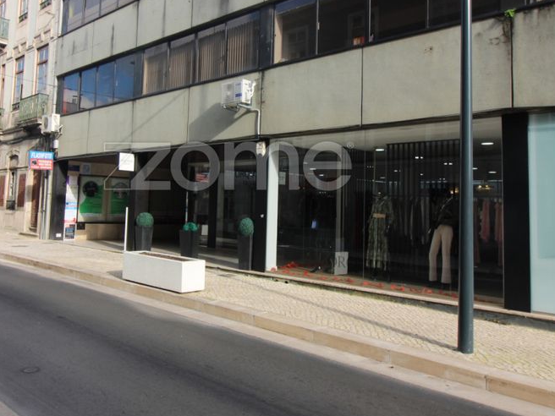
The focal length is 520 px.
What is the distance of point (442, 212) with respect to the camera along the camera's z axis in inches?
411

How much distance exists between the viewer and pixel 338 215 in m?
12.0

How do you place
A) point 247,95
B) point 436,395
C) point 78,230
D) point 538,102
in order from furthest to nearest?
point 78,230 > point 247,95 > point 538,102 > point 436,395

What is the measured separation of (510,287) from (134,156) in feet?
39.4

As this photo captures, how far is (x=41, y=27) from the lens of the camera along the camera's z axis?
71.6ft

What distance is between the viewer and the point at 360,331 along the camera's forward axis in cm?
755

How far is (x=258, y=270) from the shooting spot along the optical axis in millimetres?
12542

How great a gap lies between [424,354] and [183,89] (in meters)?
10.5

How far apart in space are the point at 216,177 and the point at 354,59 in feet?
19.3

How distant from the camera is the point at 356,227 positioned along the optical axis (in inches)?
466

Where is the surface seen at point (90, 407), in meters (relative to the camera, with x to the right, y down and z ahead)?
(-1.65, 1.73, 4.54)

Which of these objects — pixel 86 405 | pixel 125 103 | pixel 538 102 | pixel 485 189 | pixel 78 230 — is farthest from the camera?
pixel 78 230

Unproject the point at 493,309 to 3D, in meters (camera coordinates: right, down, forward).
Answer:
(3.41, 1.58, 8.87)

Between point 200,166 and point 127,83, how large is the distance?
386cm

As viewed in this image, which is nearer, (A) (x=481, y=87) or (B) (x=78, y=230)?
(A) (x=481, y=87)

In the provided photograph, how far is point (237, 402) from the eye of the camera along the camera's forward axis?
499cm

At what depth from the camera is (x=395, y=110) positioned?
9.84 meters

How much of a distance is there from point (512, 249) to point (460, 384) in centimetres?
336

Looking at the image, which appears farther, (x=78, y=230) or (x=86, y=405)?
(x=78, y=230)

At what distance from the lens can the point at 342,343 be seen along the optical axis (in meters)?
7.10

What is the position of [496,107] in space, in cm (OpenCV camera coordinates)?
(353, -167, 876)

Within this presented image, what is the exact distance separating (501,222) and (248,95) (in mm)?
6032

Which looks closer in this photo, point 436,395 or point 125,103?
point 436,395
